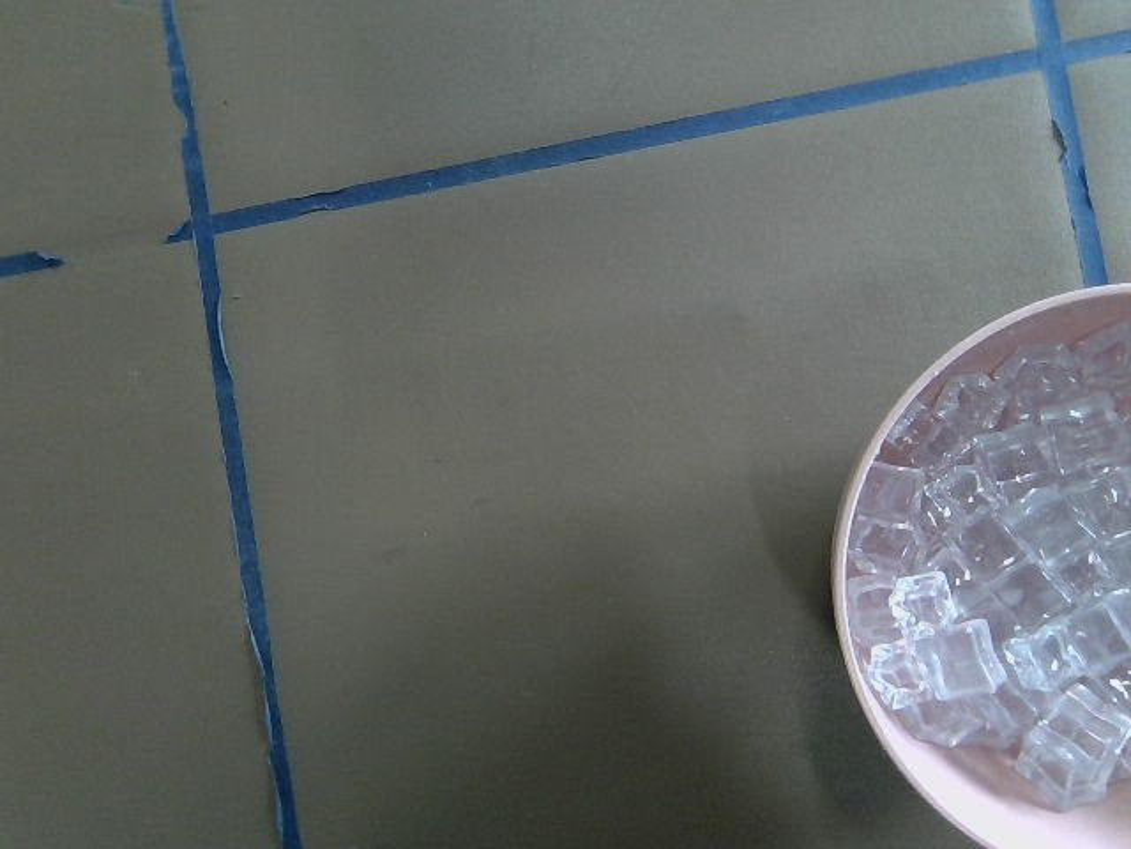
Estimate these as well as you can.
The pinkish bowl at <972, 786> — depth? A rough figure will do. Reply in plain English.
Close to 31 centimeters.

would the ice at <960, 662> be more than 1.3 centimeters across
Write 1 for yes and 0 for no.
1

